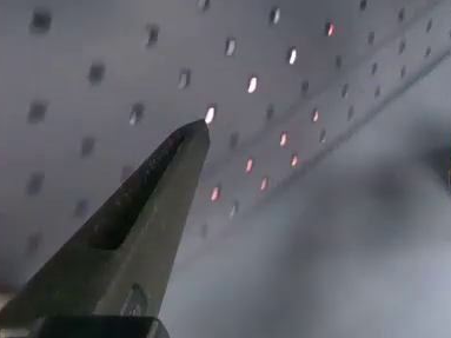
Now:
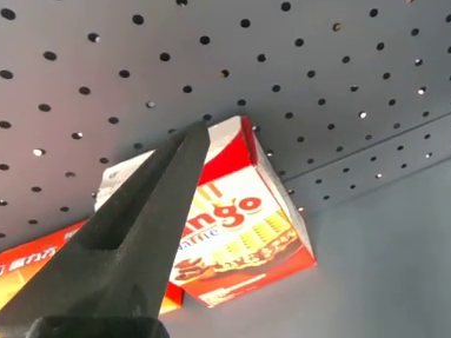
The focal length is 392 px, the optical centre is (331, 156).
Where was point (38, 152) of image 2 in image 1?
out of view
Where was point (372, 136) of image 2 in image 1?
hidden
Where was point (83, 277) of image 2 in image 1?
on the gripper
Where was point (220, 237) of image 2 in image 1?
out of view
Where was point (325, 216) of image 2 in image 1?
hidden
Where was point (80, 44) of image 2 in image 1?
out of view
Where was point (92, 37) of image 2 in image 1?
out of view
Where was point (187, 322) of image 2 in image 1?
out of view
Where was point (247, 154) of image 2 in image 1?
out of view
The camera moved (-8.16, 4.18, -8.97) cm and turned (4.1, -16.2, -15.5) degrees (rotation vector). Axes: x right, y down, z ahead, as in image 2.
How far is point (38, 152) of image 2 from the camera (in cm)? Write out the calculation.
Same point in image 1: out of view, so can't triangulate
Depth by eye ≈ 23.2 cm
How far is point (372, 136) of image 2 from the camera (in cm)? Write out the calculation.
Same point in image 1: hidden, so can't triangulate
Depth by eye ≈ 30.9 cm
